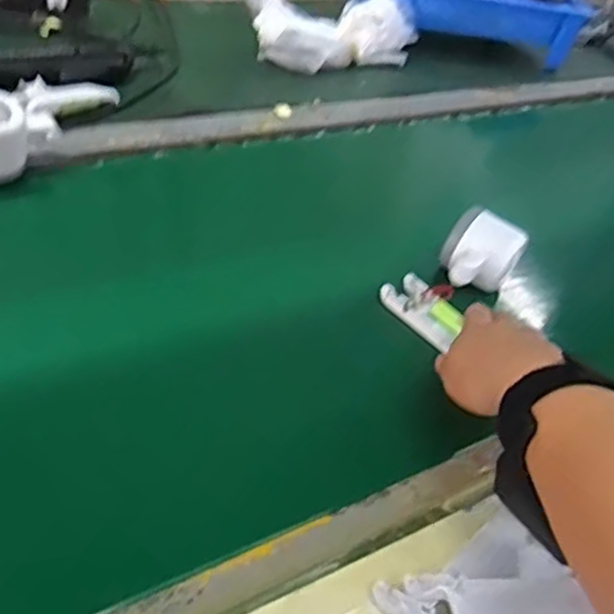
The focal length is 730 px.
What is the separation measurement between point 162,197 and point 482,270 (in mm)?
288

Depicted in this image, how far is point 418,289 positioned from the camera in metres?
0.596

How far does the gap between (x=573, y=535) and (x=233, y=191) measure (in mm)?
467

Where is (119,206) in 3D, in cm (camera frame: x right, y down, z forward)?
(-16.3, -8.7, 62.6)

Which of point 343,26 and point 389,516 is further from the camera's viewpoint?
point 343,26

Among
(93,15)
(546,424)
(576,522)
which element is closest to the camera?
(576,522)

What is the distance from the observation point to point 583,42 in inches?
46.77

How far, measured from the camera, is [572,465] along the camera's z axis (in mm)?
323

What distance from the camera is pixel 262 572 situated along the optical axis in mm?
388

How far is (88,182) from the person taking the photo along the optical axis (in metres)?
0.635

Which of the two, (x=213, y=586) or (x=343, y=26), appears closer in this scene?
(x=213, y=586)

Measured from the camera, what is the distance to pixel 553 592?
0.390 metres

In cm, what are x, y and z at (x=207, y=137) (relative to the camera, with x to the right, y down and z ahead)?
(-10.0, -17.1, 73.0)

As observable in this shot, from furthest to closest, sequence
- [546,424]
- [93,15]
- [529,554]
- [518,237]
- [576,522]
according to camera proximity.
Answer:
[93,15], [518,237], [529,554], [546,424], [576,522]

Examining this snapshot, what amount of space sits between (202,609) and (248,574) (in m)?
0.032

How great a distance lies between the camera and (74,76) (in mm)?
726

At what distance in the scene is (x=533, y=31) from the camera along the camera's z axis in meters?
1.053

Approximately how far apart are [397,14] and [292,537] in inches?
28.73

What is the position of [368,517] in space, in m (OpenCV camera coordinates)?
(0.035, 0.123, 0.426)

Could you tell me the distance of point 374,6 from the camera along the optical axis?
909 millimetres

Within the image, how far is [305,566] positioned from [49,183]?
15.83 inches

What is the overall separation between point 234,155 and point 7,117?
0.226 m
